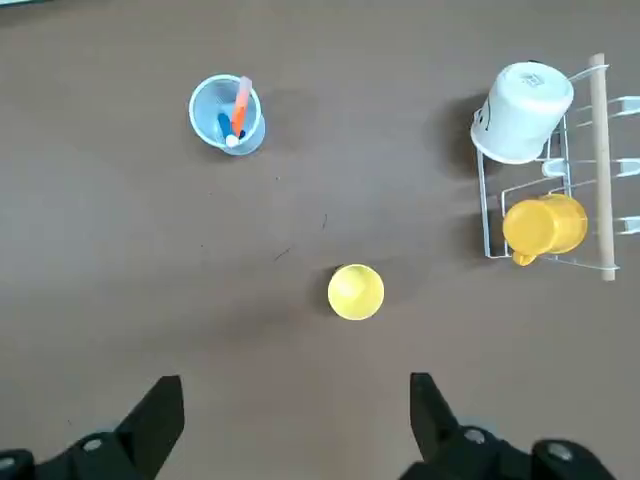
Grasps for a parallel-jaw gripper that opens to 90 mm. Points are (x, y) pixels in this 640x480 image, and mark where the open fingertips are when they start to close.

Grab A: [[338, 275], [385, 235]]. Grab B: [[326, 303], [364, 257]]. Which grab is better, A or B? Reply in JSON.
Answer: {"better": "B", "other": "finger_hits_object"}

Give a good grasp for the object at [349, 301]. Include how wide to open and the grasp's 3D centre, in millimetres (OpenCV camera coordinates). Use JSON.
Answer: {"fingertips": [[325, 300], [382, 274]], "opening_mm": 90, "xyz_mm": [47, 66, 559]}

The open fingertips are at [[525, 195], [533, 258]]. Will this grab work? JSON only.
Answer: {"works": true}

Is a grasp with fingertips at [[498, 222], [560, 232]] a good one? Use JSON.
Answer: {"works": false, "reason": "slips"}

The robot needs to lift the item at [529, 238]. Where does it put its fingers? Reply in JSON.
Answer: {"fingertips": [[552, 191], [552, 261]]}

